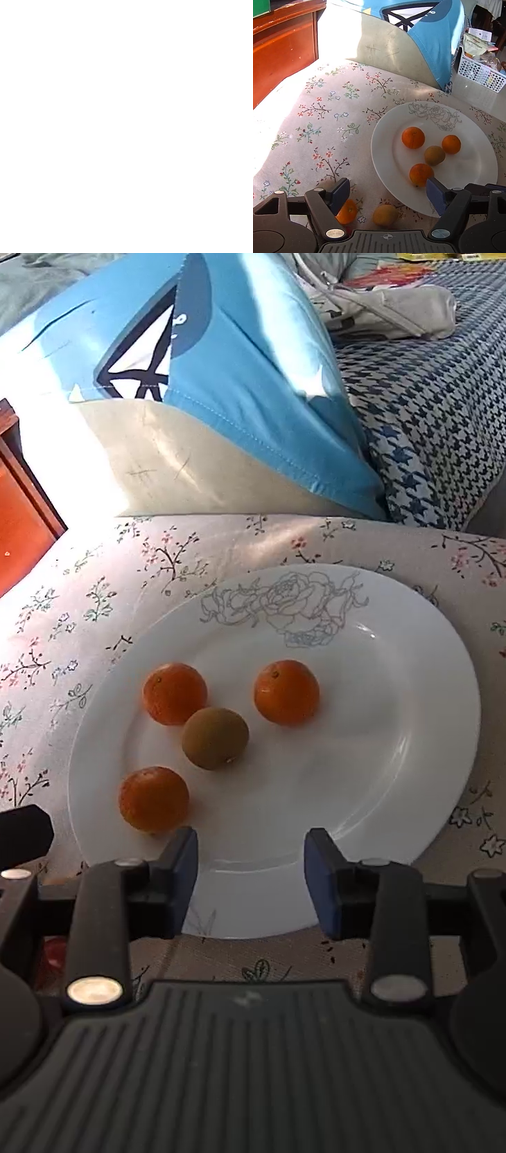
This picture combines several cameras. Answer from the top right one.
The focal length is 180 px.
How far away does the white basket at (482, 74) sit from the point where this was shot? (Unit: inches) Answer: About 41 in
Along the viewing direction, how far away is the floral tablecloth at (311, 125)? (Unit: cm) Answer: About 28 cm
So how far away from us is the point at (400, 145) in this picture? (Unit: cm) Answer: About 26 cm
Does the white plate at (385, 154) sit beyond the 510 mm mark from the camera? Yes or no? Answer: No
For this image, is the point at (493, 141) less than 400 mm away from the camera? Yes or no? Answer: Yes
